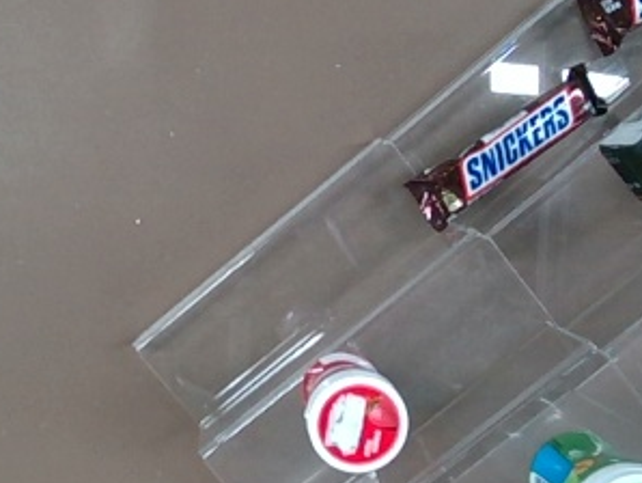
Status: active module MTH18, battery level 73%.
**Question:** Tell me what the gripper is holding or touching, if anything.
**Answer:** No gripper is visible in the photo, and nothing is seen being held.

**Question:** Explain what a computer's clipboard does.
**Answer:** It temporarily stores copied or cut content so that it can be pasted elsewhere.

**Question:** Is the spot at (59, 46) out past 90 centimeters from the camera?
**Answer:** No.

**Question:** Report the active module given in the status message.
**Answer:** The active module is MTH18.

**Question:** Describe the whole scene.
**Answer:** A clear plastic tiered stand sits on a plain brownish-grey surface, seen from above. It holds a Snickers bar and a small container with a red and white top, while a few other items, including a green and blue one, are cut off at the right side and bottom of the photo.

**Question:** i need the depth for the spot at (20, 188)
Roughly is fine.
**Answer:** 59 centimeters.

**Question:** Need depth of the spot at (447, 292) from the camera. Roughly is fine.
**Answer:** 61 centimeters.

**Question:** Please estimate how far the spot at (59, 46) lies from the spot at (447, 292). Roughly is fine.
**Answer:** 32 centimeters.

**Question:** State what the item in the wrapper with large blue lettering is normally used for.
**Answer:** It is a chocolate bar, normally eaten as a snack.

